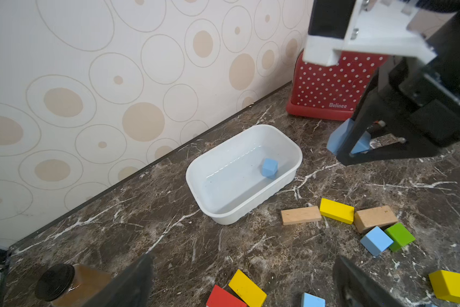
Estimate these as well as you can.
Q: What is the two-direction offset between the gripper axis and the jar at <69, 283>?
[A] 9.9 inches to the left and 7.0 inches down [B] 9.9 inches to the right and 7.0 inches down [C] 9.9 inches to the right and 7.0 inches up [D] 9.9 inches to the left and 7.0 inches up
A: A
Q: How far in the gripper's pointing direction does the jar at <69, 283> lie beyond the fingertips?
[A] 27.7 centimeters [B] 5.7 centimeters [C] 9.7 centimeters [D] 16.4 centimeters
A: C
